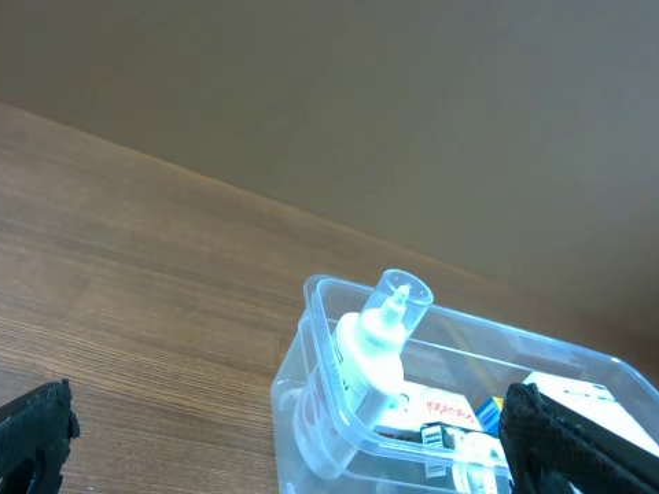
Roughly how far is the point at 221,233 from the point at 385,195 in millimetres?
254

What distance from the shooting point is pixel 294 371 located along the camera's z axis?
0.301 metres

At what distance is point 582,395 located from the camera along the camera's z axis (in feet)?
1.208

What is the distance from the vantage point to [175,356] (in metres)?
0.314

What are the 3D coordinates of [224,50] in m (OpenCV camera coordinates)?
(-0.123, -0.230, 0.509)

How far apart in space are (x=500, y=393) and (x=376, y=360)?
21.4cm

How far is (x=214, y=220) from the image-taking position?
50.2 cm

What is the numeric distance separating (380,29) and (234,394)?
0.429 m

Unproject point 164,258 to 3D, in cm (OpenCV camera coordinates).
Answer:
(-15.4, 1.1, 40.2)

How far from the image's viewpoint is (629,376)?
0.398 metres

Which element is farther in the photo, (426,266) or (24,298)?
(426,266)

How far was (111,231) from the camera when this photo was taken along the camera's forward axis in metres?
0.400

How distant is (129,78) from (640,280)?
0.824m

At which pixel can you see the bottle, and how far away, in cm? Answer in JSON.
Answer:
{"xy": [378, 349], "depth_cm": 24.5}

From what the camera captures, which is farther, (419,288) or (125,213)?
(125,213)

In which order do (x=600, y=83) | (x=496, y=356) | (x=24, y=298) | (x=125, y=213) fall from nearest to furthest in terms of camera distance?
(x=24, y=298) → (x=496, y=356) → (x=125, y=213) → (x=600, y=83)

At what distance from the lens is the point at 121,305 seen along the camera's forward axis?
33.1 cm

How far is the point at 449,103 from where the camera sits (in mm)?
573
